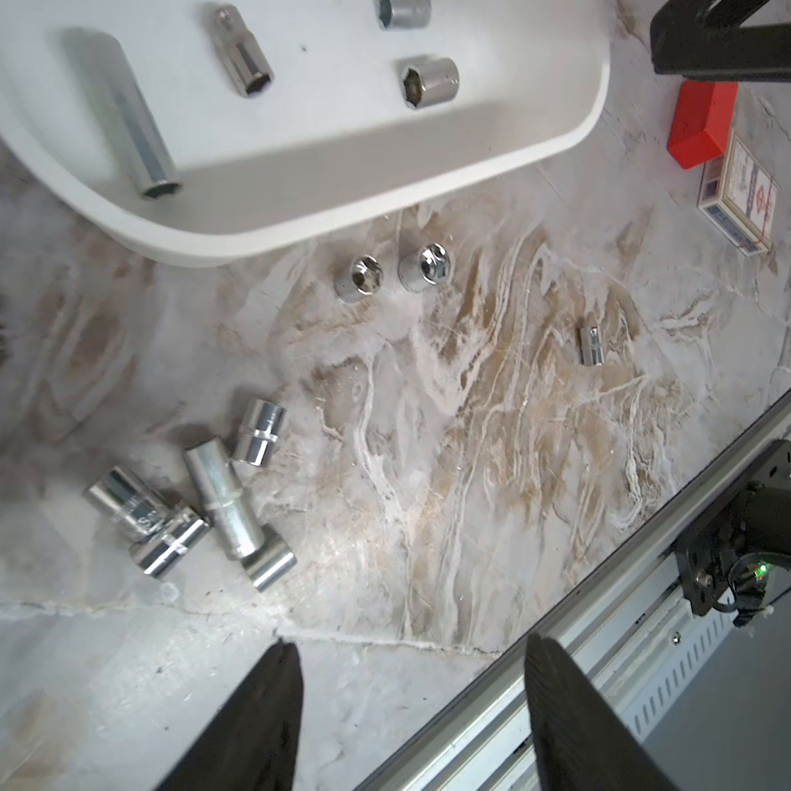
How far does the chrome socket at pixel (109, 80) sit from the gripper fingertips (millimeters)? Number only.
199
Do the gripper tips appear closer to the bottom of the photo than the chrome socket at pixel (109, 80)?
yes
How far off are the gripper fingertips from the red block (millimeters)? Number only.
414
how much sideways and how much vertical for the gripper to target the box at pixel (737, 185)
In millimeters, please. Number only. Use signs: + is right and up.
[263, 78]
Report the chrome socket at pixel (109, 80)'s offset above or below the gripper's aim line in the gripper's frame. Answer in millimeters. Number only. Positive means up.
114
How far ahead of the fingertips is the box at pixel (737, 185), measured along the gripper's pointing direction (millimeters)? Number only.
340
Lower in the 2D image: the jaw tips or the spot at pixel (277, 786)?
the spot at pixel (277, 786)
